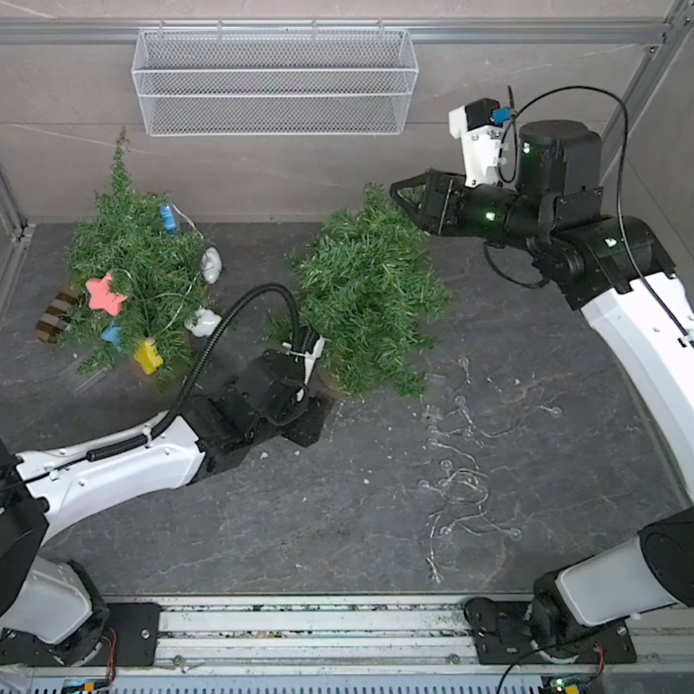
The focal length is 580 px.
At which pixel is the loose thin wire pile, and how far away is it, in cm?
(462, 489), 87.3 cm
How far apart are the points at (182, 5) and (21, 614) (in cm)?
83.3
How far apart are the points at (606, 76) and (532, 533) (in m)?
0.773
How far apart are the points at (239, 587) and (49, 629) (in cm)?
27.5
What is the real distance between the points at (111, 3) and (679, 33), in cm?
90.6
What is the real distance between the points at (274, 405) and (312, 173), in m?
0.627
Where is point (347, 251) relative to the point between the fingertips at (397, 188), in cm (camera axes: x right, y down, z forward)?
-5.8, 7.7, 2.2
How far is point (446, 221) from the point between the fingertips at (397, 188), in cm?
10.7
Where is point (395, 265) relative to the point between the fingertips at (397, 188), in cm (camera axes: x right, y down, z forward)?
1.1, 9.4, 6.0
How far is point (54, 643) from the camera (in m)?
0.627
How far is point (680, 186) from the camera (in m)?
0.960
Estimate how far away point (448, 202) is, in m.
0.608
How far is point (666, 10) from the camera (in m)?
0.933
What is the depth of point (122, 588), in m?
0.790
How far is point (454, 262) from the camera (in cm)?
117.5
